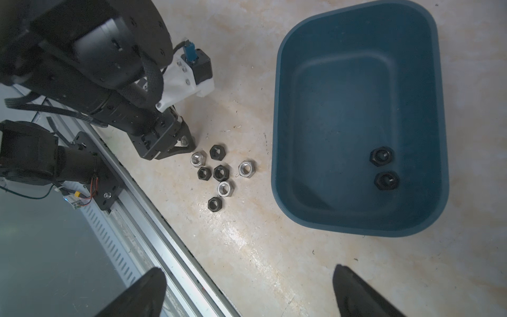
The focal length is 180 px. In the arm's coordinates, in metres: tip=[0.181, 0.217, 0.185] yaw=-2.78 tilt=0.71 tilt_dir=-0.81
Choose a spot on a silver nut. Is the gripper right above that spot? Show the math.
Silver nut: pixel (224, 188)
Spot straight below the gripper: (289, 229)
Error right in the picture ≈ -0.105 m
Error up in the picture ≈ 0.056 m
Picture right, in the arm's axes = (cos(yaw), sin(yaw)) = (cos(-2.78), sin(-2.78)) = (-0.935, -0.354)
Picture up, in the arm's axes = (-sin(yaw), cos(yaw)) = (0.354, -0.935)
Move = error right * picture right + error up * picture up = -0.105 * (-0.935, -0.354) + 0.056 * (0.354, -0.935) = (0.118, -0.015) m
New position = tip + move = (0.181, 0.217) + (0.118, -0.015) = (0.299, 0.202) m
Length of the move = sqrt(0.118^2 + (-0.015)^2) = 0.119 m
Lined up (within 0.02 m)? 0.119 >= 0.02, so no
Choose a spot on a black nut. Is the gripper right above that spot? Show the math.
Black nut: pixel (386, 178)
Spot straight below the gripper: (289, 229)
Error right in the picture ≈ 0.123 m
Error up in the picture ≈ 0.063 m
Picture right, in the arm's axes = (cos(yaw), sin(yaw)) = (cos(-2.78), sin(-2.78)) = (-0.935, -0.354)
Picture up, in the arm's axes = (-sin(yaw), cos(yaw)) = (0.354, -0.935)
Move = error right * picture right + error up * picture up = 0.123 * (-0.935, -0.354) + 0.063 * (0.354, -0.935) = (-0.093, -0.102) m
New position = tip + move = (0.181, 0.217) + (-0.093, -0.102) = (0.088, 0.115) m
Length of the move = sqrt((-0.093)^2 + (-0.102)^2) = 0.138 m
Lined up (within 0.02 m)? 0.138 >= 0.02, so no
